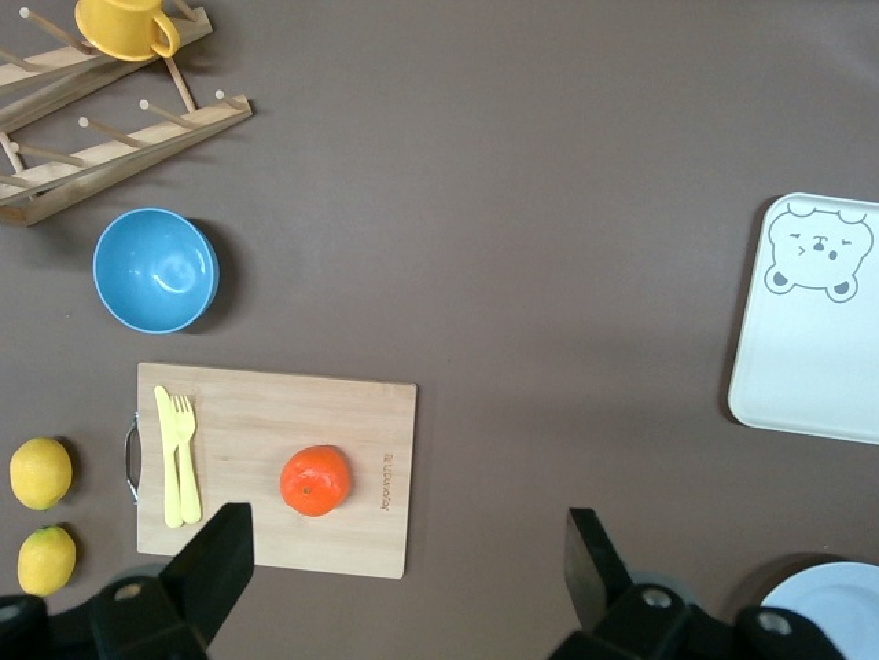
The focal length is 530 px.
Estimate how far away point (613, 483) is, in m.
0.63
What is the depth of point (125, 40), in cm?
52.9
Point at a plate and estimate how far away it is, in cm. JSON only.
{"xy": [834, 594], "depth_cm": 62.2}
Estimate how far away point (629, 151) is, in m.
0.59
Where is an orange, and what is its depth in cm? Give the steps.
Pixel: (316, 477)
Endpoints: (291, 505), (342, 454)
Span in pixels = √((342 − 291)² + (505 − 454)²) = 72 px
Real span ≈ 7.7 cm
Distance from the camera = focal length × real span / span in pixels = 530 × 7.7 / 72 = 56.7 cm
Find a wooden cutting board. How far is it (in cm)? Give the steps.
Pixel: (257, 418)
Endpoints: (141, 459), (410, 481)
Span in pixels = √((410 − 141)² + (481 − 459)²) = 270 px
Real span ≈ 32.6 cm
Distance from the camera = focal length × real span / span in pixels = 530 × 32.6 / 270 = 64.0 cm
